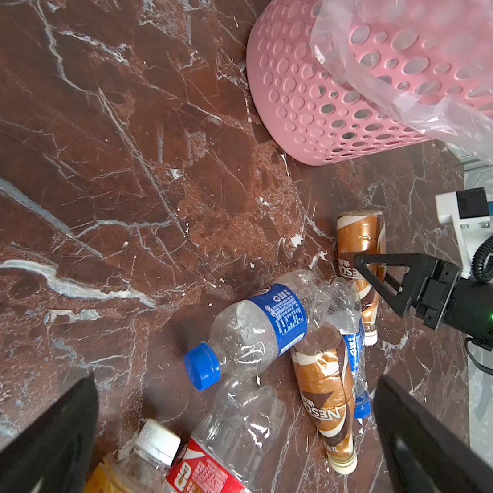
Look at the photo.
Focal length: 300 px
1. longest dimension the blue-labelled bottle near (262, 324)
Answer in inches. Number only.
5.3
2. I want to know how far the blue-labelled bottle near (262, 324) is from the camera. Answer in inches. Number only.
10.1
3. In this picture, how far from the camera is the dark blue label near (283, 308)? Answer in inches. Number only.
10.9
